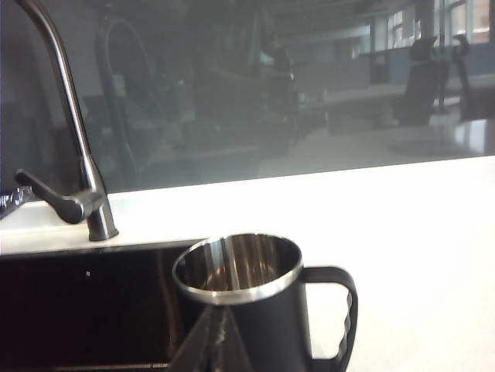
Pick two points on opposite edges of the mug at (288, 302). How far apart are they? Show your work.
True span ≈ 9.8 cm
Endpoints: (196, 302), (356, 302)
Span in pixels = 356 − 196 = 160 px
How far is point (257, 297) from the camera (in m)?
0.194
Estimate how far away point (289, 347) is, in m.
0.213
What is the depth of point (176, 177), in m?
0.647
